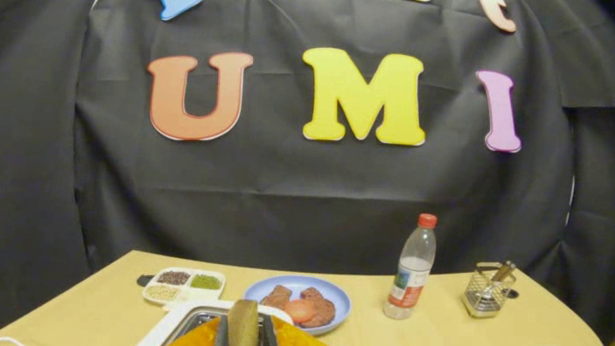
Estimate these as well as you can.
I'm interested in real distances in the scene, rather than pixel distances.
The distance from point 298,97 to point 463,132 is fifty-three centimetres.
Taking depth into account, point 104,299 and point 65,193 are forty-three centimetres apart.
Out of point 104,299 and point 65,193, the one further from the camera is point 65,193.
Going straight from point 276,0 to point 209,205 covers seventy-eight centimetres.
